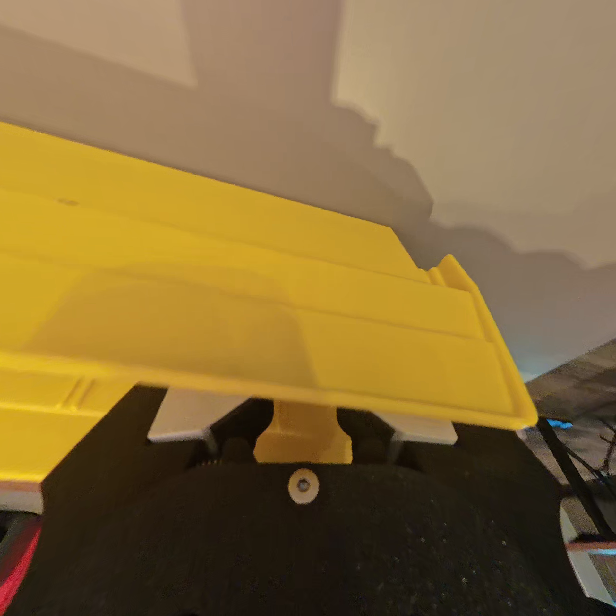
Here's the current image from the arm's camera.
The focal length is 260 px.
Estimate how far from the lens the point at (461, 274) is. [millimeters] 101 millimeters.
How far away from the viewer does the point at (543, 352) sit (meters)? 0.217 meters.
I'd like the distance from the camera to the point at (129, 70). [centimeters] 9.1 centimeters.
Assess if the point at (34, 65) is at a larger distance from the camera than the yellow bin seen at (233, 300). Yes.
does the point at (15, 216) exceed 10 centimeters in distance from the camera No.
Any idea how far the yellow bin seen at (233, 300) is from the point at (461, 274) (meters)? 0.088 meters.
